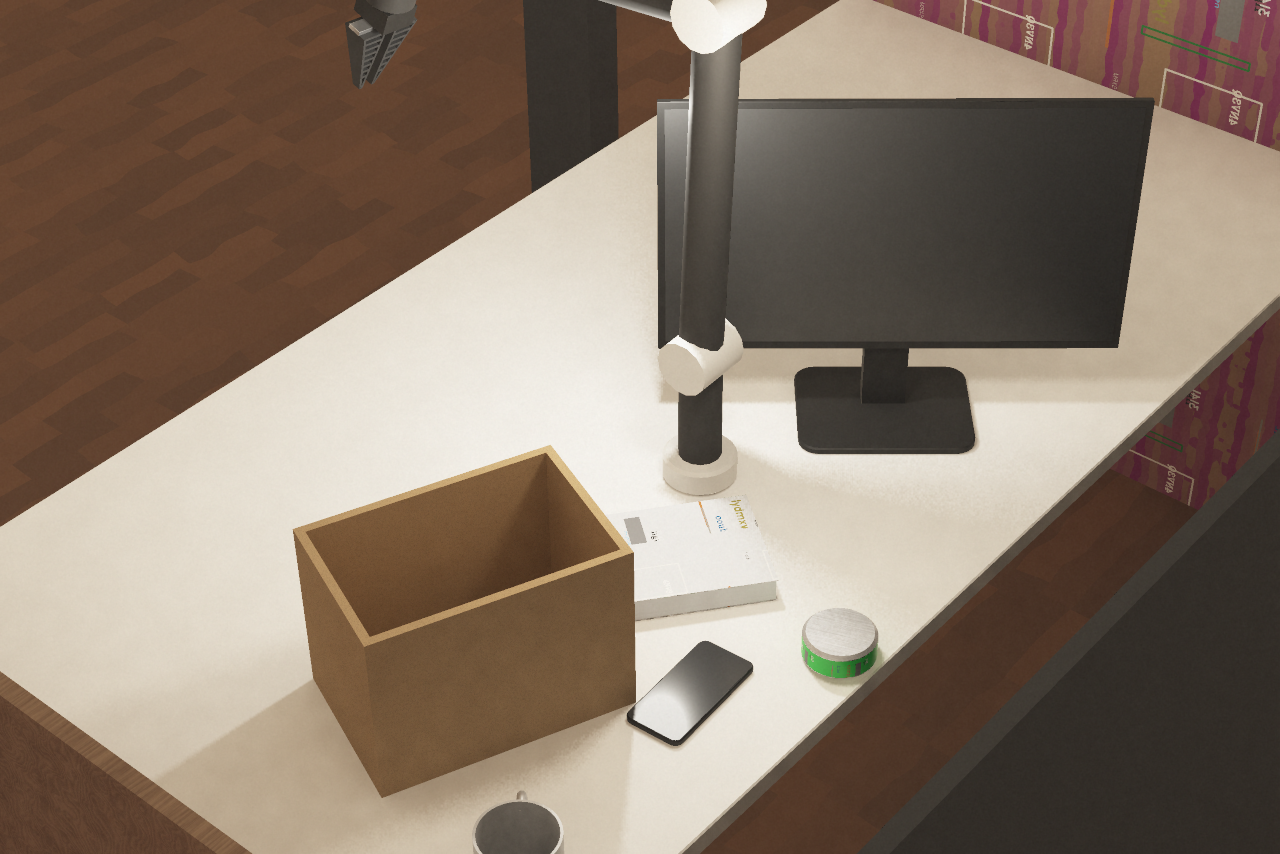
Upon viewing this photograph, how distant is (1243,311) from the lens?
308.2cm

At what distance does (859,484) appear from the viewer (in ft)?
9.22

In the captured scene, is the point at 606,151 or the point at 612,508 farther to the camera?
the point at 606,151

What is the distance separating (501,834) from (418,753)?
0.479 feet

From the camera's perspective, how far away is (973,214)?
2.73 m

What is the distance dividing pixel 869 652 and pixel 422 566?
0.50m

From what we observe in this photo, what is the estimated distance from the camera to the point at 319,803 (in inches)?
95.03

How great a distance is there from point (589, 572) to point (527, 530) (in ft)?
0.70

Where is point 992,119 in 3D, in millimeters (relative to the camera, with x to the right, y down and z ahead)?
(404, -353, 2645)

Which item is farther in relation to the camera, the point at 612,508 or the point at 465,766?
the point at 612,508

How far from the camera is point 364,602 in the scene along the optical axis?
2.52 metres

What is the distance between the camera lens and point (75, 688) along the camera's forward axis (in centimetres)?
255.0

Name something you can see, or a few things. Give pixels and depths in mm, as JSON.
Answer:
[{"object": "book", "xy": [696, 557], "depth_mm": 2662}, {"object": "mug", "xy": [518, 829], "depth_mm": 2319}]

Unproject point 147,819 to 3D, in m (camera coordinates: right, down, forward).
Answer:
(-0.443, 0.353, 2.074)

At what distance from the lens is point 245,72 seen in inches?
197.27

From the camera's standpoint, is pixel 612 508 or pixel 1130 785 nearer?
pixel 1130 785

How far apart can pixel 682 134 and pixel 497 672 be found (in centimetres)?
68.0

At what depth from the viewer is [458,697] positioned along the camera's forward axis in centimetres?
238.7
